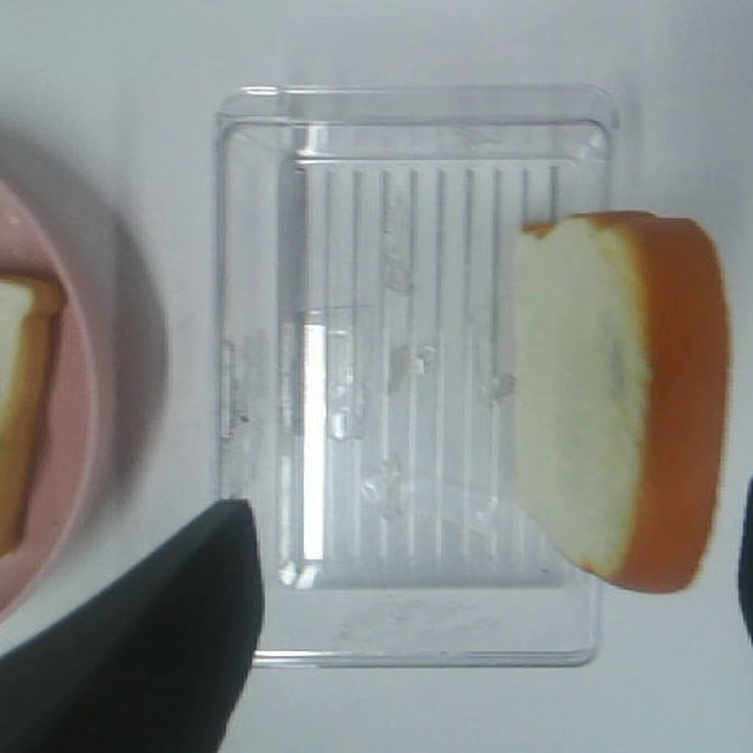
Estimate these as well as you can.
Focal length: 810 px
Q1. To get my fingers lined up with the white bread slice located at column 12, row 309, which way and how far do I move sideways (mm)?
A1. left: 170 mm

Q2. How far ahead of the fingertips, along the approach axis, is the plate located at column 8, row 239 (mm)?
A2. 208 mm

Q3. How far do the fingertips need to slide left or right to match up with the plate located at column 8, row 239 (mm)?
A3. left: 178 mm

